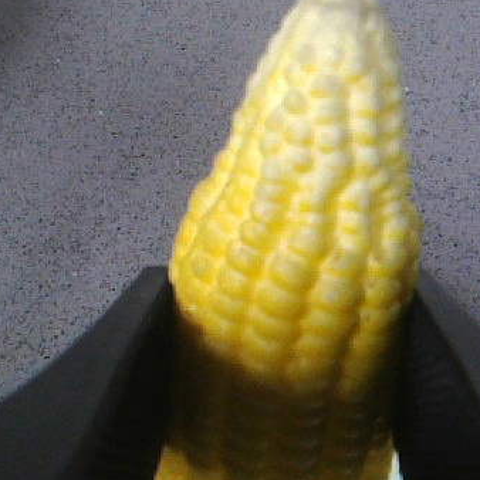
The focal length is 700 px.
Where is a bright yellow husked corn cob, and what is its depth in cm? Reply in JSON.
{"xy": [293, 269], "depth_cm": 9.8}
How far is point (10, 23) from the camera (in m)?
0.601
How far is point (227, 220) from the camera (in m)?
0.103
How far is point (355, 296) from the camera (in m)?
0.100
